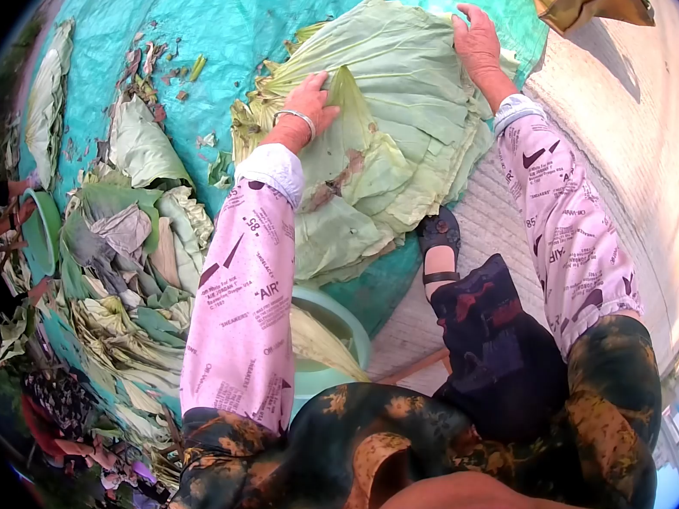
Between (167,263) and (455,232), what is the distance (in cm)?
61.9

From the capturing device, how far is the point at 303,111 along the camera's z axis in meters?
0.310

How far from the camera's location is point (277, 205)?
26.8cm

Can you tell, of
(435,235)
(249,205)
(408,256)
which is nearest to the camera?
(249,205)

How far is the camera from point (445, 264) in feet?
1.606

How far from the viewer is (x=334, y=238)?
47.5cm

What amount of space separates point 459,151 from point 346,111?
20.9 centimetres

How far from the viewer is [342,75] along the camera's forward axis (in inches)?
13.05

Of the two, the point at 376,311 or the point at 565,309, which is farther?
the point at 376,311

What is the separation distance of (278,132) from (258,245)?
0.150 metres

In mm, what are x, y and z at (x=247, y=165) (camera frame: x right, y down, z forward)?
(-103, -97, 268)

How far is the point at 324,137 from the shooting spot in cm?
39.3

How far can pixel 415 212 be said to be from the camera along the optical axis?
0.432 m

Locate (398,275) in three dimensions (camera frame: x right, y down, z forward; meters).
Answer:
(0.127, 0.045, 0.557)

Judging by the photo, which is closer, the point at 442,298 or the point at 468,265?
the point at 442,298

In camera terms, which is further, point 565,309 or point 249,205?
point 249,205

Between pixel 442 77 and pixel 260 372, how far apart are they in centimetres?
47.7

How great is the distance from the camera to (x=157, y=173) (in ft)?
1.296

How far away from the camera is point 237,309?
0.214 m

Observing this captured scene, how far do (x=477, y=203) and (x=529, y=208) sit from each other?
0.254m

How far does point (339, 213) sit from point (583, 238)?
35.2 cm

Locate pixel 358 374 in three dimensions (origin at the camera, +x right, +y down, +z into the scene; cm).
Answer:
(4.1, 27.1, 55.4)

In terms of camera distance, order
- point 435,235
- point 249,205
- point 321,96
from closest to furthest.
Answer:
point 249,205, point 321,96, point 435,235
